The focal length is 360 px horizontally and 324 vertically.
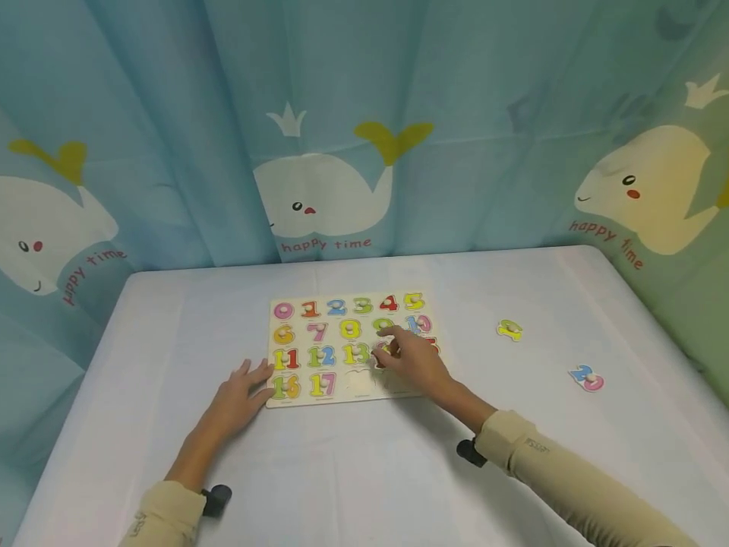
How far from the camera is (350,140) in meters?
0.518

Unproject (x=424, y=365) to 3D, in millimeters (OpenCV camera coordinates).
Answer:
(80, 137, 489)

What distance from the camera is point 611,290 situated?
71.7 centimetres

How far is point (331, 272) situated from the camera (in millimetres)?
737

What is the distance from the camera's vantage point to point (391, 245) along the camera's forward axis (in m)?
0.746

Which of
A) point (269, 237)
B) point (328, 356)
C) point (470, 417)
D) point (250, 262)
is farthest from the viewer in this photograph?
point (250, 262)

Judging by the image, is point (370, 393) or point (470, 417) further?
point (370, 393)

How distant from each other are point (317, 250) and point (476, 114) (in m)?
0.381

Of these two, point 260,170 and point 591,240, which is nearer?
point 260,170

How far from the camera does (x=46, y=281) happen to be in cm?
54.9

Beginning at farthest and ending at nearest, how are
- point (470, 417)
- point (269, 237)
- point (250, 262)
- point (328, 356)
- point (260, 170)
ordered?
point (250, 262)
point (269, 237)
point (328, 356)
point (260, 170)
point (470, 417)

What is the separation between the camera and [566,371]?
59.7 cm

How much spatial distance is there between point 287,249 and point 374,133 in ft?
0.978

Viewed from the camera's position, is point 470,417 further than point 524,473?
Yes

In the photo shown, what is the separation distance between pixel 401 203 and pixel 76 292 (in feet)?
2.071

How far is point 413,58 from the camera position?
43.3cm

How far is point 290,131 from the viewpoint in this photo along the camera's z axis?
0.467m

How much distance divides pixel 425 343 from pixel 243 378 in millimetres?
267

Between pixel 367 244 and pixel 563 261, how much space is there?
408 mm

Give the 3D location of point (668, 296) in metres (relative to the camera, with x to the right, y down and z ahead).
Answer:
(0.512, 0.044, 0.652)

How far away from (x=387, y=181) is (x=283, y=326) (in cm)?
33.0

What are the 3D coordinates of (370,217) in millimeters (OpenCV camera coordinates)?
(9, -116, 666)

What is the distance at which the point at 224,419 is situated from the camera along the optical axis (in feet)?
1.456
